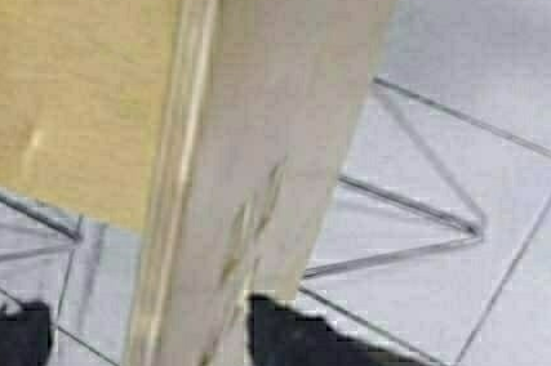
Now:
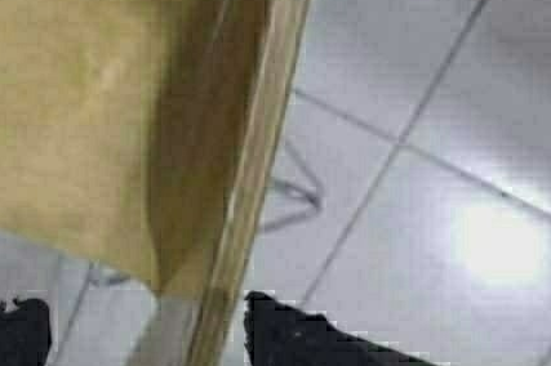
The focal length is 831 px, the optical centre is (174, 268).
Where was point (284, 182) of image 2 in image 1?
[441, 212]
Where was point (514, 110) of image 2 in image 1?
out of view
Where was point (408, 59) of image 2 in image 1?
out of view
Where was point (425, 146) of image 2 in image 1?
out of view
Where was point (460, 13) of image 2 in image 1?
out of view
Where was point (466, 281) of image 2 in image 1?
out of view
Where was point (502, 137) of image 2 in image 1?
out of view
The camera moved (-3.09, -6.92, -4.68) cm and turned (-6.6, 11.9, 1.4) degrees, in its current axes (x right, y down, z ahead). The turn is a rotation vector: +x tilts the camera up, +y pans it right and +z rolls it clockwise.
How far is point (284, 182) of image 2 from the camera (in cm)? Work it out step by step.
Match in image 1: (441, 212)
Lens distortion: small
Without the rotation = (441, 212) rotated by (6.6, -11.9, -1.4) degrees = (260, 115)
Disparity in y = 115 - 182 = -67 px
Pixels from centre = 115 - 268 = -153 px
Depth = (focal length × move down - pixels from centre × move ahead) / disparity = (831 × (-6.92) - (-153) × (-4.68)) / (-67) = (-5750.52 - 716.04) / (-67) = -6466.56 / (-67) = 96.5 cm
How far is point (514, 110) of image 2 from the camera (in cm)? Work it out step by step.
Match in image 1: out of view, so can't triangulate
Estimated depth ≈ 84.8 cm
